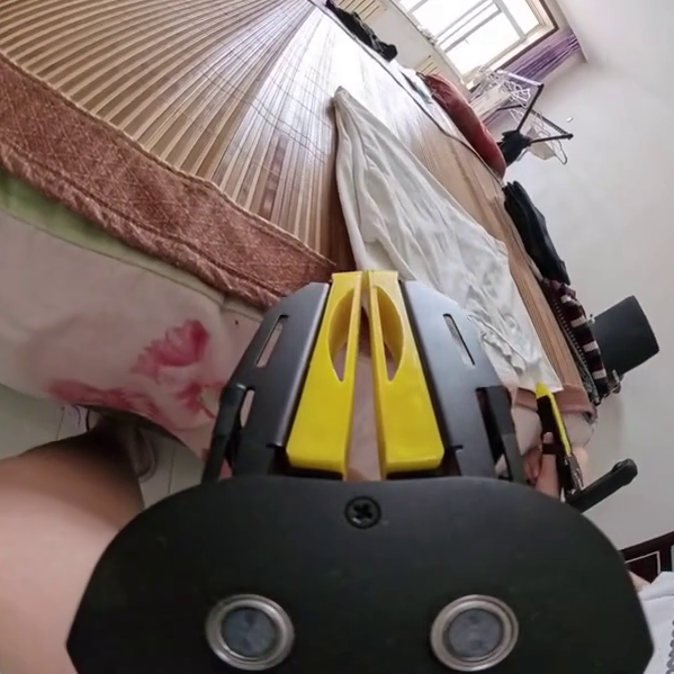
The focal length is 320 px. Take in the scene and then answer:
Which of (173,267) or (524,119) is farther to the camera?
(524,119)

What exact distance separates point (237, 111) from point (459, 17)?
4.928 meters

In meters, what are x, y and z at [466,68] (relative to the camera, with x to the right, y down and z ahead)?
(1.888, -3.850, 3.266)

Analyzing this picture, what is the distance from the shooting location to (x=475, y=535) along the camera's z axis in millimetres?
49

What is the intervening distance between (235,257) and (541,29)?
18.168ft

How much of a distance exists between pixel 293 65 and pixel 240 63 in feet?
0.531

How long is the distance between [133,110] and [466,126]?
6.638 ft

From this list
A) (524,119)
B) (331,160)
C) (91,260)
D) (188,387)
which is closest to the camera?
(91,260)

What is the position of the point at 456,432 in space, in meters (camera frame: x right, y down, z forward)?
(0.027, 0.023, 0.071)

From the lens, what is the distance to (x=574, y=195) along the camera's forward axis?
282.7 centimetres

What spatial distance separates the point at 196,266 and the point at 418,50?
4.977 metres

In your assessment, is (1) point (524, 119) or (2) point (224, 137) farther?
(1) point (524, 119)

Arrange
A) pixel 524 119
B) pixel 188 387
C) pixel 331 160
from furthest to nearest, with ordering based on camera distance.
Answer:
pixel 524 119, pixel 331 160, pixel 188 387

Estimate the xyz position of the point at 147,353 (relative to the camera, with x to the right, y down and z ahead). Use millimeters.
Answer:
(-131, 16, 202)

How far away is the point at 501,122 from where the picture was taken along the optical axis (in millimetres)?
3008

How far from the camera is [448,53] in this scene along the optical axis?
3.099 meters

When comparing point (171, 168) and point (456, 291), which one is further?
point (456, 291)

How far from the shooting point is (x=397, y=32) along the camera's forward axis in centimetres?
288.9

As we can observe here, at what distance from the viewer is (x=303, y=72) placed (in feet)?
1.448

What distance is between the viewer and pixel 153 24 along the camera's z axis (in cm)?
21.6

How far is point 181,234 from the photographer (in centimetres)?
19.2

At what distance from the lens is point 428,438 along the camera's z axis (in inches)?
2.82

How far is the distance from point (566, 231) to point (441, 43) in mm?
3143
